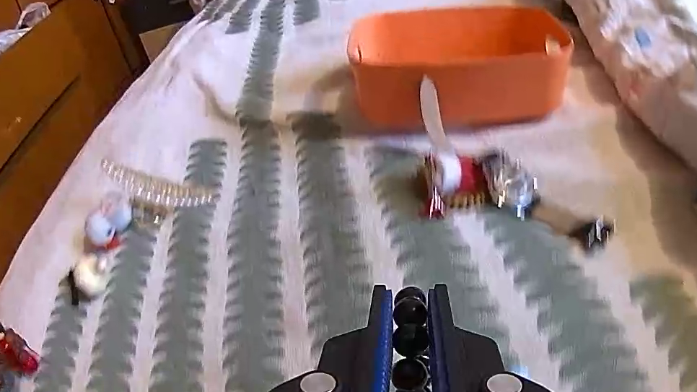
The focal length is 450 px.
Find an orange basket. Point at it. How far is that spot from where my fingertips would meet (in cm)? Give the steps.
Where the fingertips would meet: at (412, 310), depth ≈ 12.9 cm
Orange basket: at (497, 64), depth ≈ 34.2 cm
Forward = object depth − fingertip depth = 34.2 − 12.9 = 21.3 cm
Right of the fingertips ≈ 6.9 cm
Down from the fingertips ≈ -13.4 cm
Total distance = √(forward² + right² + down²) = √(21.3² + 6.9² + (-13.4)²) = 26.1 cm
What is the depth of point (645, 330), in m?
0.225
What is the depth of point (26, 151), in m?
0.835
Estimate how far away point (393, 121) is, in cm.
38.8
